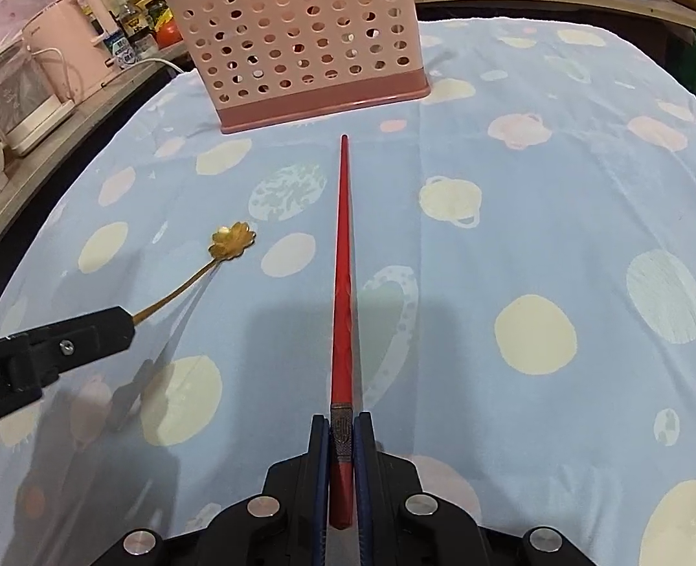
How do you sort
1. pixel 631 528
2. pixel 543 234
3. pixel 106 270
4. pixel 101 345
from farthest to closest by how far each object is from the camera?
pixel 106 270 > pixel 543 234 > pixel 101 345 > pixel 631 528

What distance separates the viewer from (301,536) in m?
0.064

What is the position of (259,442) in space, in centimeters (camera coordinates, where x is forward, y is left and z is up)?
(14.4, 3.4, -6.1)

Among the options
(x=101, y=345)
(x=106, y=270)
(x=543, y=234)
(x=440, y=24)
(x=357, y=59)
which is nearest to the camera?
(x=101, y=345)

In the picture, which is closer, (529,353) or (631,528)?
(631,528)

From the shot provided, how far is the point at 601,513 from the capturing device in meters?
0.097

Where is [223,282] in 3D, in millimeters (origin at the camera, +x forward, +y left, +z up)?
(208, 66, 1)

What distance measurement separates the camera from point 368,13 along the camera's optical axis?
251 mm

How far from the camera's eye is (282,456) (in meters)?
0.139

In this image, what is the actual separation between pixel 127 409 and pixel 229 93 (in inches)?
10.31

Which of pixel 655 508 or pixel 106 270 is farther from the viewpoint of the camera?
pixel 106 270

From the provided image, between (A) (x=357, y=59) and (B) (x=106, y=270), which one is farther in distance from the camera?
(A) (x=357, y=59)

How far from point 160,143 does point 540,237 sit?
0.356 meters

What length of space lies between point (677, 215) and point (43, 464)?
37.8cm

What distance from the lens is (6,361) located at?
0.077 metres

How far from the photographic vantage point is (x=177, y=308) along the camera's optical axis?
0.204 m

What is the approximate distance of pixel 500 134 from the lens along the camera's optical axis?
0.234 meters

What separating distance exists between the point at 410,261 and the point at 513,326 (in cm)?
5.6

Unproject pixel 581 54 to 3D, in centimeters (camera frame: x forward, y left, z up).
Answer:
(32.0, -24.2, 24.9)

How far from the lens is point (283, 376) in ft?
0.529

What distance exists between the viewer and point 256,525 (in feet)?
0.206

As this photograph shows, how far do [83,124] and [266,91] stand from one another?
0.351 m

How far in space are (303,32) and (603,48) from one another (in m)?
0.335
